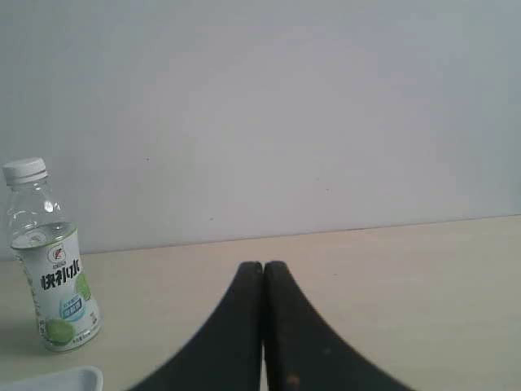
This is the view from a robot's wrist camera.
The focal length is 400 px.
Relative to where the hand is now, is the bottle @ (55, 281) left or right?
Left
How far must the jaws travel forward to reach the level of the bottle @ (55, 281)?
28.8 centimetres
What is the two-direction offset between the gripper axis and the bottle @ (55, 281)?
Left by 22.6 centimetres / down by 19.0 centimetres
